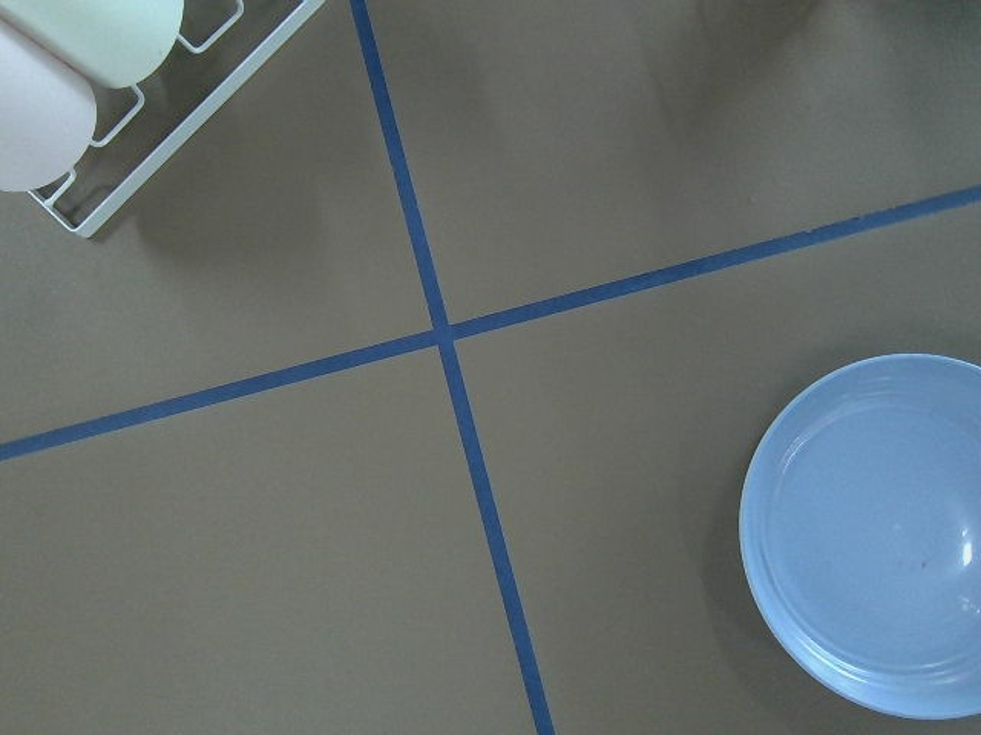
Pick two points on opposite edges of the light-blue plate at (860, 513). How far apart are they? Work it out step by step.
Real size ≈ 19.2 cm
Edge pixels: (860, 362), (860, 703)
Size in the image = 703 - 362 = 341 px
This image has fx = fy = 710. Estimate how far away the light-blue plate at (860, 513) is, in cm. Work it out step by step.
Depth = focal length · real size / size in the image = 710 · 19.2 / 341 = 40.0 cm
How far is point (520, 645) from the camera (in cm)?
41.7
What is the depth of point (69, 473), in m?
0.433
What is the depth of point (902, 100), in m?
0.444
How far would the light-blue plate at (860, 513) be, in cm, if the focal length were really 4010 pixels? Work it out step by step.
Depth = focal length · real size / size in the image = 4010 · 19.2 / 341 = 225.8 cm
